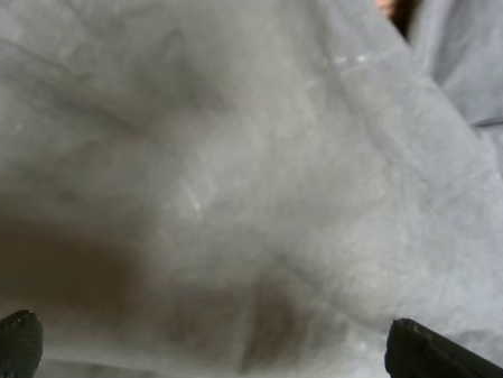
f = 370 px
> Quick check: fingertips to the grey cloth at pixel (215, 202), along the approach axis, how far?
3.1in along the approach axis.
